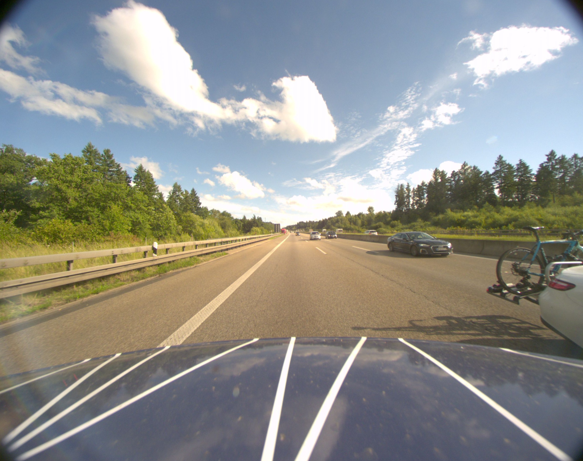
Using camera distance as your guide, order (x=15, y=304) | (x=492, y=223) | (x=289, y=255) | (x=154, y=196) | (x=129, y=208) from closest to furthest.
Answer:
(x=15, y=304), (x=289, y=255), (x=129, y=208), (x=492, y=223), (x=154, y=196)

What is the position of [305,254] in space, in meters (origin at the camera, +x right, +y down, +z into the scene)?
(1.07, 1.73, 15.11)

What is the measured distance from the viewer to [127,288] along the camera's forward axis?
265 inches

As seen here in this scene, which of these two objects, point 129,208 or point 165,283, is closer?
point 165,283

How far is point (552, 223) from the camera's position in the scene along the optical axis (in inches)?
1951

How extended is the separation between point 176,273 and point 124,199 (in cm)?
4937

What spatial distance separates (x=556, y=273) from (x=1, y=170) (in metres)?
70.9

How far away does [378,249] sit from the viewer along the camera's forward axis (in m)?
16.8

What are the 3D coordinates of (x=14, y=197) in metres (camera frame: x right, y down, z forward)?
(-57.91, -6.81, 44.65)

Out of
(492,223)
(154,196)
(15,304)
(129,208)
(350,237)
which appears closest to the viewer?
(15,304)

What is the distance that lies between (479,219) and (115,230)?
3762 inches

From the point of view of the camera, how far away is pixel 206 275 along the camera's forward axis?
8.57 meters

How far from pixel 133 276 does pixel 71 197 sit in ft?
161

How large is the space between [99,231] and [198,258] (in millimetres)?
10740

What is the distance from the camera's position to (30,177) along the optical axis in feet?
146

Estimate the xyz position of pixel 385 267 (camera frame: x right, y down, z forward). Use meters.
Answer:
(4.10, 1.63, 9.03)

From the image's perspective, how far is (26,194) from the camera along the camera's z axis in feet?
124

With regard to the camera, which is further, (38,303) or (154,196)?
(154,196)

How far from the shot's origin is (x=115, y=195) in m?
40.1

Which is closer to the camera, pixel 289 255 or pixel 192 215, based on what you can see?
pixel 289 255

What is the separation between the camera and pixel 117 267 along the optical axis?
688cm

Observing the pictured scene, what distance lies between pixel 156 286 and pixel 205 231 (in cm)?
3882

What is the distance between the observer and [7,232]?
10.1 m
